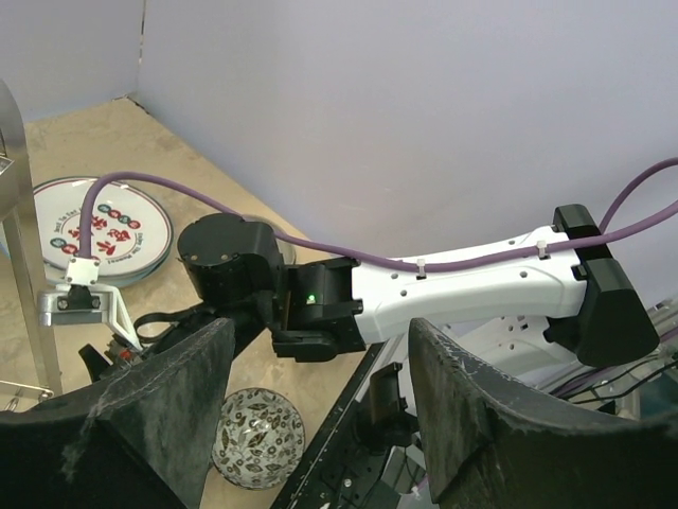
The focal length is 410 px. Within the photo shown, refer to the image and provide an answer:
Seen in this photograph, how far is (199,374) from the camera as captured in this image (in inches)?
4.31

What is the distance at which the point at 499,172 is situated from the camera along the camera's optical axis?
0.622m

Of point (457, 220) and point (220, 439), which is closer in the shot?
point (220, 439)

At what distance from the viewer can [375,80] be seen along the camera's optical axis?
64.2 cm

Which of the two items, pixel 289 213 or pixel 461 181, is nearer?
pixel 461 181

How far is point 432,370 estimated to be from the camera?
10.9 centimetres

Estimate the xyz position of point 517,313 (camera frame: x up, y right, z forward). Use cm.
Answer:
(-4.5, 14.2, 33.6)

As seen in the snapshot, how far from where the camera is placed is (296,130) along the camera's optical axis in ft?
2.462

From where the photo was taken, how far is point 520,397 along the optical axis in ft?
0.257

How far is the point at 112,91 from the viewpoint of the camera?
2.715 ft

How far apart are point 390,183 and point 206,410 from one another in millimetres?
637

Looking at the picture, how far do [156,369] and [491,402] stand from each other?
0.237 ft

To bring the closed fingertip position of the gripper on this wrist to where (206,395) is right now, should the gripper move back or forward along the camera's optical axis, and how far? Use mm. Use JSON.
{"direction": "back", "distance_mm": 34}

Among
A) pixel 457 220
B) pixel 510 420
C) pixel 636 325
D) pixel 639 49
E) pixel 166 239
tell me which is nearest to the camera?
pixel 510 420

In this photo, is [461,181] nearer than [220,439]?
No

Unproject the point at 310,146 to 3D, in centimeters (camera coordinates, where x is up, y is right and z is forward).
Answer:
(20.3, -6.1, 75.3)

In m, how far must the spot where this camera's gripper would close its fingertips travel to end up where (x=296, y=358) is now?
0.215

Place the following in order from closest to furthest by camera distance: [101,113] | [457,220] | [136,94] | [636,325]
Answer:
[636,325]
[457,220]
[101,113]
[136,94]

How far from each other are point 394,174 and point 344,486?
480 mm

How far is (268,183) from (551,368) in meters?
0.646

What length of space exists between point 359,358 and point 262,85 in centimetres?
51.2

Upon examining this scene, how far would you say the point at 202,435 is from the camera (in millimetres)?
112

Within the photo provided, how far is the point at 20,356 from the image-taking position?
18.93 inches

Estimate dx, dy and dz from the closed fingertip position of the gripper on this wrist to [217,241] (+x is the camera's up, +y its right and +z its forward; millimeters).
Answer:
(37, -86, 156)

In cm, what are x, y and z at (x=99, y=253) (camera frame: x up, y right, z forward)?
(0.6, -34.4, 57.3)

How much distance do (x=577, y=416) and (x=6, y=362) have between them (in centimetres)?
59.9

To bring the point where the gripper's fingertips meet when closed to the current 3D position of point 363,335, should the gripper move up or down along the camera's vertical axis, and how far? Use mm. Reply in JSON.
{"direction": "down", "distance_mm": 41}
